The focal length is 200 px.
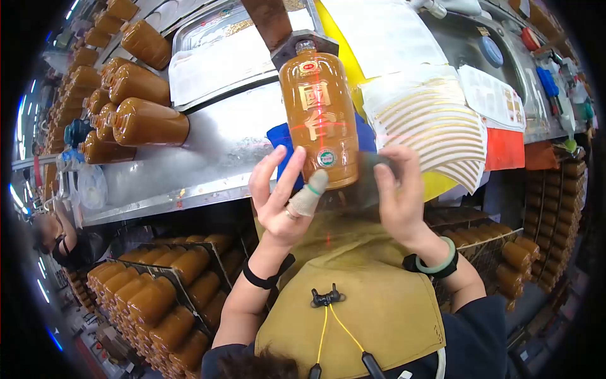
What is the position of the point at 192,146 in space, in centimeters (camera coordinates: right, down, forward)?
(-24.4, -7.6, 34.9)

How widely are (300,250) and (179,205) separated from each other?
291 mm

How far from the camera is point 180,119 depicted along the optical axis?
1.079 ft

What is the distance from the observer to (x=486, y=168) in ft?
0.981

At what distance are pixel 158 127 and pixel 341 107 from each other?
368 mm

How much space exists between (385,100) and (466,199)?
1.235 metres

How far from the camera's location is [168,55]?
30.3cm

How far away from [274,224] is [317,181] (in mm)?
74

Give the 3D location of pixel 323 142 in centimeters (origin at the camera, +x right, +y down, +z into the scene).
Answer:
(1.6, -4.4, 20.8)

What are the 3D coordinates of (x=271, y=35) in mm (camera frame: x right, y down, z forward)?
(-47, -183, 185)

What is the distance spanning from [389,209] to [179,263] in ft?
2.030

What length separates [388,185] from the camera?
22.5cm

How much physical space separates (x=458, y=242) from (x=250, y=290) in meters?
0.772

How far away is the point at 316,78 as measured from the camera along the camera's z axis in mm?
184

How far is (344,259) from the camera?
302 millimetres

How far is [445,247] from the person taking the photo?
238mm

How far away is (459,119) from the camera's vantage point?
0.278 metres

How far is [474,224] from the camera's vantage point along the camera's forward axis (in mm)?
707
